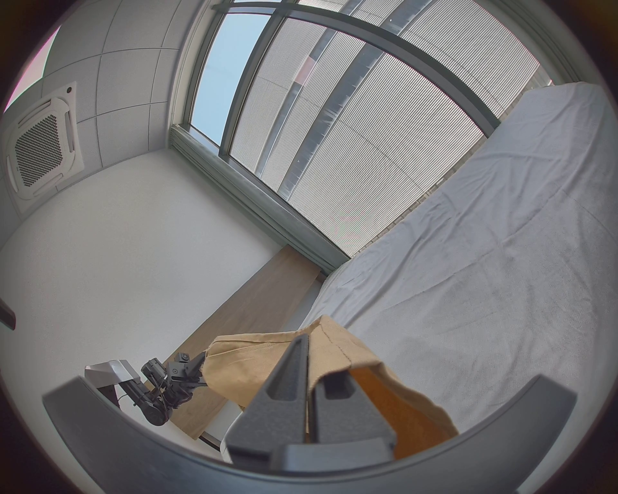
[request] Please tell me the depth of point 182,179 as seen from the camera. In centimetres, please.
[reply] Estimated at 143.0 cm.
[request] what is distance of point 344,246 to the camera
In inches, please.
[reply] Approximately 55.3 in.
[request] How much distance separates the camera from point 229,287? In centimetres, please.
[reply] It's about 110.1 cm away.
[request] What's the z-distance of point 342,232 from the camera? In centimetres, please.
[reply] About 135.3 cm.
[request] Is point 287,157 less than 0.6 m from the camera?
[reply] no
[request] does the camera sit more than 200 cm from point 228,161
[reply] no
